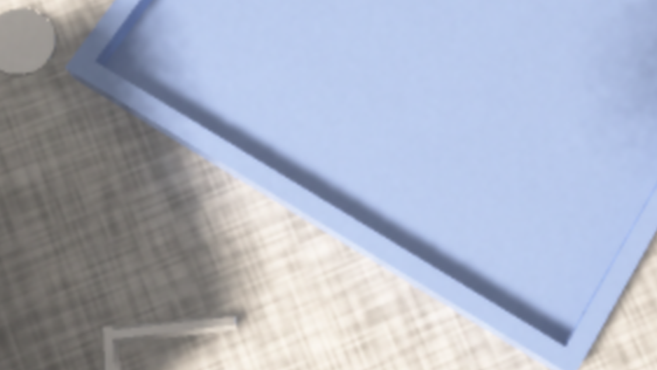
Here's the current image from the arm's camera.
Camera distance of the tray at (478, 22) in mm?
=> 343 millimetres
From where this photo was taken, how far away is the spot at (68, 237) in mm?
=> 334 millimetres
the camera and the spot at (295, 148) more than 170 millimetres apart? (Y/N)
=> Y
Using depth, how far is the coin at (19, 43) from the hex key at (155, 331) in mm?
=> 102 millimetres
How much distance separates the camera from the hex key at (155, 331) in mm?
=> 322 millimetres
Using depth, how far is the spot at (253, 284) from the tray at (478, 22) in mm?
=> 111 millimetres
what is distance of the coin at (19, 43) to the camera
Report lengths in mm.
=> 348 millimetres
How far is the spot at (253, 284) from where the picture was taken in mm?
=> 328 millimetres
